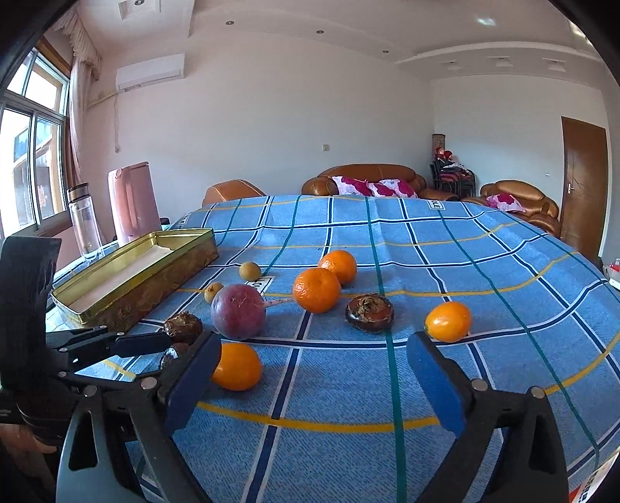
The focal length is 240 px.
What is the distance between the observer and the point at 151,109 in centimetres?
166.3

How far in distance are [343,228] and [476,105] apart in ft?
14.651

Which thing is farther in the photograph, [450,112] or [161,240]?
[450,112]

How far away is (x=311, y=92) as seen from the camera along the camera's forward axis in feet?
8.016

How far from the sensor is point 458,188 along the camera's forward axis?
314.2 cm

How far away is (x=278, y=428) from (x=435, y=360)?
0.105 metres

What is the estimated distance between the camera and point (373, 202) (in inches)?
19.15

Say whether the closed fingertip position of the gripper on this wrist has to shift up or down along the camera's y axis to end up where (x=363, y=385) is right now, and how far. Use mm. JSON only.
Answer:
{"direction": "down", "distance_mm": 49}

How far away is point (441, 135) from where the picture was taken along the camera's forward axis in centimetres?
353.4

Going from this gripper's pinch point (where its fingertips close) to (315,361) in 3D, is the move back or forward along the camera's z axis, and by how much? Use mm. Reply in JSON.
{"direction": "forward", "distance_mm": 50}

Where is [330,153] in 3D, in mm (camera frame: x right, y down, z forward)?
(236, -1496, 2880)

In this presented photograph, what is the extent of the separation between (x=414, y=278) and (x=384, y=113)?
148.42 inches

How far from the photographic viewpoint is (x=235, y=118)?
217.9 centimetres

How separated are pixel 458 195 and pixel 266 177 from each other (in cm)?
294.2

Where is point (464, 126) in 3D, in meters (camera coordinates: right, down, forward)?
(2.708, -2.494, 3.048)

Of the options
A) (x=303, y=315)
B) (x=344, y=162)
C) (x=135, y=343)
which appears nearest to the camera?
(x=135, y=343)

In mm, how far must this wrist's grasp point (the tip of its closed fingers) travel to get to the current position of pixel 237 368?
62

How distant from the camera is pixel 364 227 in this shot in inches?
17.81

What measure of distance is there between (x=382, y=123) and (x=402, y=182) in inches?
42.12

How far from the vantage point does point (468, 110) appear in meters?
2.837

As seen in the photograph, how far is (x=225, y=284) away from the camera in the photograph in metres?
0.309

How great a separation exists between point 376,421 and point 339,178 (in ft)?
8.970

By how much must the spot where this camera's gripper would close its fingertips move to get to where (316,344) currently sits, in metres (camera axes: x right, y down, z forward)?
(0.002, 0.031, 0.068)

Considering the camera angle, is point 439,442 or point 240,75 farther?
point 240,75

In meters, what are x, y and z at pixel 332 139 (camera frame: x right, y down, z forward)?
(0.257, -1.681, 2.823)

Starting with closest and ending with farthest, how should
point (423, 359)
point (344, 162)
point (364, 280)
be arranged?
point (423, 359) < point (364, 280) < point (344, 162)

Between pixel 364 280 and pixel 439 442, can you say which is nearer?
pixel 439 442
